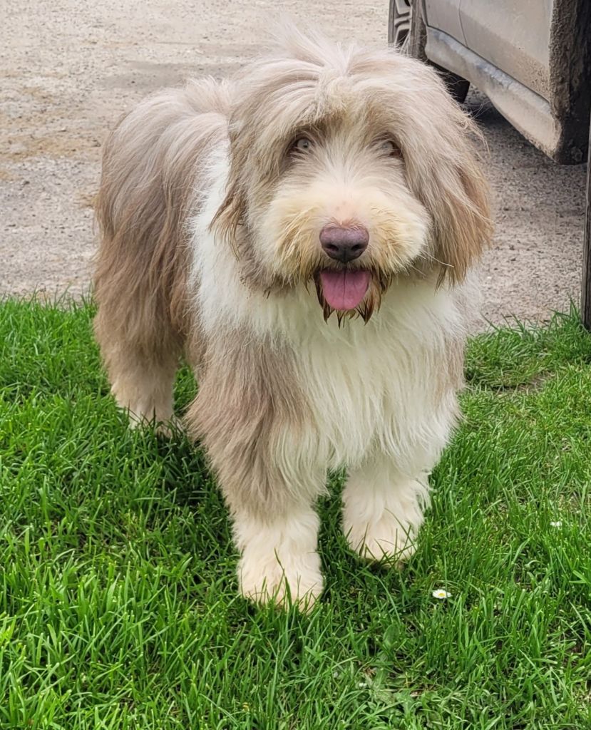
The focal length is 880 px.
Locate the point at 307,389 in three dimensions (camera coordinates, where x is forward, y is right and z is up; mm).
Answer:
(2414, 33, -67)

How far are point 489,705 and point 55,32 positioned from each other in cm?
1028

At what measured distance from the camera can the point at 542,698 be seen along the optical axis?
2342 mm

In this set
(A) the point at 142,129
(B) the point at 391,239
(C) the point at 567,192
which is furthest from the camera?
(C) the point at 567,192

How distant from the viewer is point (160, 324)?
323 centimetres

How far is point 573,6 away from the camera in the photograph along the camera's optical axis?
12.7ft

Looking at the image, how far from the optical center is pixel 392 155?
2.15 metres

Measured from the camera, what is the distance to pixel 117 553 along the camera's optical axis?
2855mm

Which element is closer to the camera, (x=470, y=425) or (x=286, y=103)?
(x=286, y=103)

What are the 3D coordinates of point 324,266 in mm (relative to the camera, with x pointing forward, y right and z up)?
(2062, 67, 229)

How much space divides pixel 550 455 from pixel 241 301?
1.62 m

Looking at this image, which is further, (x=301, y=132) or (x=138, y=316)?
(x=138, y=316)

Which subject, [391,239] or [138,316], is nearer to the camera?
[391,239]

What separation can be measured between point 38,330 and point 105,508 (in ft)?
4.26

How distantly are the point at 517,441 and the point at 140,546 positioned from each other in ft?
4.99

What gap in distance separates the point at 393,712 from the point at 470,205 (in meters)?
1.34

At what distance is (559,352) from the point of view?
409 centimetres

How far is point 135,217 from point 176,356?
0.57m

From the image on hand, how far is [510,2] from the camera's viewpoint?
4.69 m

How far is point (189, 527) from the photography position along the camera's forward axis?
2.96 metres

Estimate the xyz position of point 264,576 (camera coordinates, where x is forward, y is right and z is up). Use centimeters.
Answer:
(264, -9, -63)

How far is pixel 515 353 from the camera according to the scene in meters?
4.14

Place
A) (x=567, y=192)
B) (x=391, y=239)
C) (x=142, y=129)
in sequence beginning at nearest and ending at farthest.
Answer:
(x=391, y=239) < (x=142, y=129) < (x=567, y=192)
